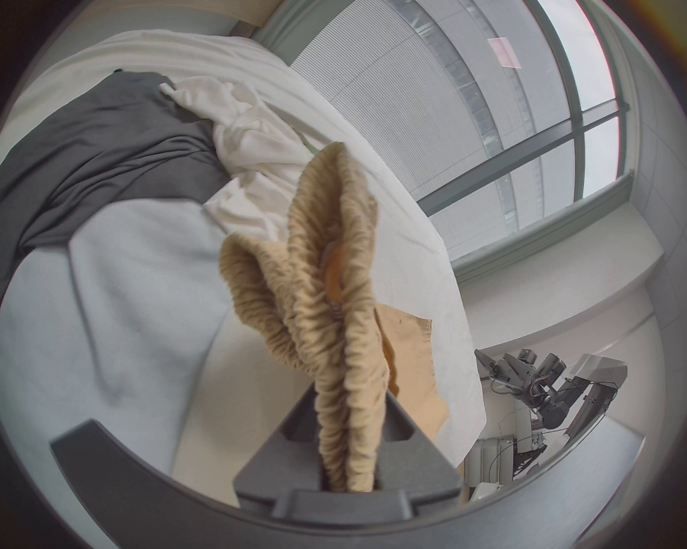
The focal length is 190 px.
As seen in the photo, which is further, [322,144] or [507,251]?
[507,251]

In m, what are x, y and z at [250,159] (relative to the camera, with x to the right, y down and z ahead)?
(-0.084, -0.105, 0.143)

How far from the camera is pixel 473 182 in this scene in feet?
3.577

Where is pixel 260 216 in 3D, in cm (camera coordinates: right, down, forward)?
(-7.3, -5.2, 15.4)

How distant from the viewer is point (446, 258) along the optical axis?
1.216 meters

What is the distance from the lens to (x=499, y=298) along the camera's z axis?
158.9 cm

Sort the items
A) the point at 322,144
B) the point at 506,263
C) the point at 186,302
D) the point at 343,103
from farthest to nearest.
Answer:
1. the point at 506,263
2. the point at 343,103
3. the point at 322,144
4. the point at 186,302

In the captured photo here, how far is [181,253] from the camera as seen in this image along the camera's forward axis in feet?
0.369

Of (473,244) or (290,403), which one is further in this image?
(473,244)

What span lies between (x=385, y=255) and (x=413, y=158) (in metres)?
1.130

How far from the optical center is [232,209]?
0.136 meters

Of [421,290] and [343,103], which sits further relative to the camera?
[343,103]

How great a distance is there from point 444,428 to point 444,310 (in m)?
0.422

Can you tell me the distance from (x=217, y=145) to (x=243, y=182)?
56 millimetres

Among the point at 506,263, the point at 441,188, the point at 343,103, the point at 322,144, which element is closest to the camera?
the point at 322,144

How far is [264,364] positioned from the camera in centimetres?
15.0

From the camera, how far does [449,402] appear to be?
15.88 inches

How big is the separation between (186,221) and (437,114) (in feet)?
4.651

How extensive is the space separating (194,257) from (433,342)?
0.523m

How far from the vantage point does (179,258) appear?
0.363ft

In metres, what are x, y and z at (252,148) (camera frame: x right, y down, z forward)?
(-0.083, -0.117, 0.141)

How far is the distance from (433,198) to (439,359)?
4.222ft

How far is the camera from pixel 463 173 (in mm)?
1150
